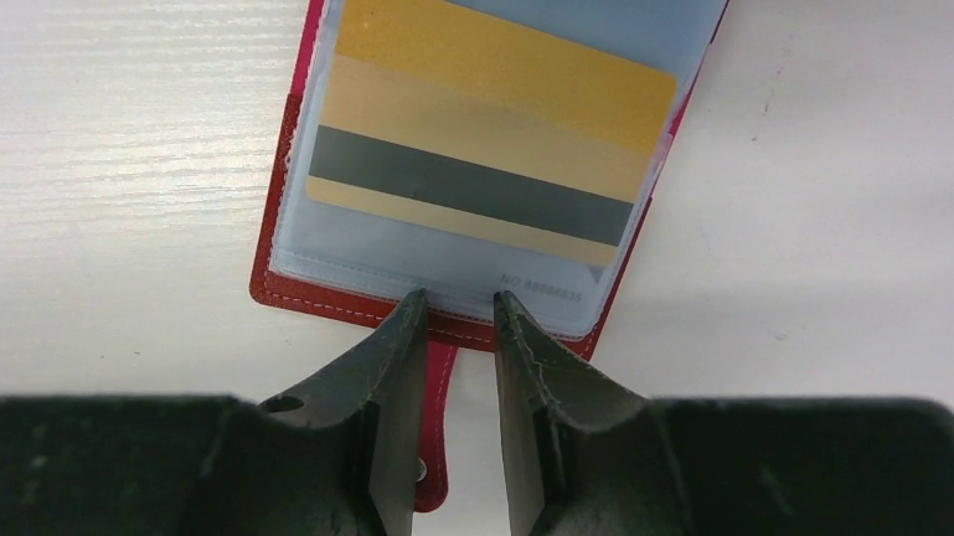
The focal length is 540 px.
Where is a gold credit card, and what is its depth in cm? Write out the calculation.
Pixel: (491, 125)
Edges: (328, 85), (647, 165)
Size in pixels = √((647 - 328)² + (165 - 85)²) = 329 px
Actual size ≈ 8.3 cm
Distance from the camera = focal length · actual size / size in pixels = 540 · 8.3 / 329 = 13.6 cm
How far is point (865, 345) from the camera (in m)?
0.184
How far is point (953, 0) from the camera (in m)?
0.154
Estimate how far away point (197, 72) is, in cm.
13.4
